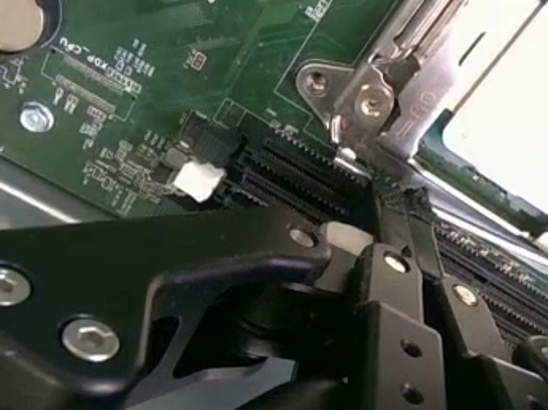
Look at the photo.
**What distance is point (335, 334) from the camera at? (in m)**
0.106

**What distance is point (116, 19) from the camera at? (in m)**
0.147

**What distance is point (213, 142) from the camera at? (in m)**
0.140

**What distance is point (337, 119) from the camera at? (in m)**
0.145

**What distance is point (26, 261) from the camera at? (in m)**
0.080

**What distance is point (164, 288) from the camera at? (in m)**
0.087

